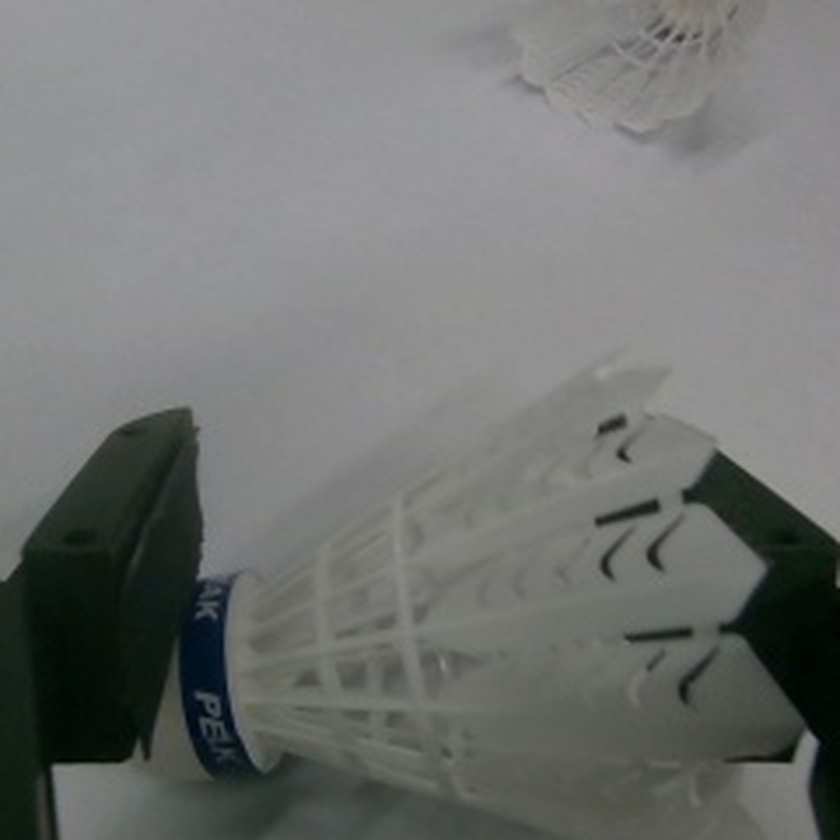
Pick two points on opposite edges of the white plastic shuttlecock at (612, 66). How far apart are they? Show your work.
Real span ≈ 6.3 cm
Opposite edges: (523, 66), (726, 66)
Span in pixels = 726 − 523 = 203 px
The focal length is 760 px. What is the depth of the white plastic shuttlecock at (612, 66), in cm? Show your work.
Depth = focal length × real span ÷ span in pixels = 760 × 6.3 ÷ 203 = 23.6 cm
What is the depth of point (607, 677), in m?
0.072
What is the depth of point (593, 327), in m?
0.166
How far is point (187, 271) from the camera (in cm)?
17.6
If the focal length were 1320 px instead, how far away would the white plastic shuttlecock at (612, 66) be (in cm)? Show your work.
Depth = focal length × real span ÷ span in pixels = 1320 × 6.3 ÷ 203 = 41.0 cm
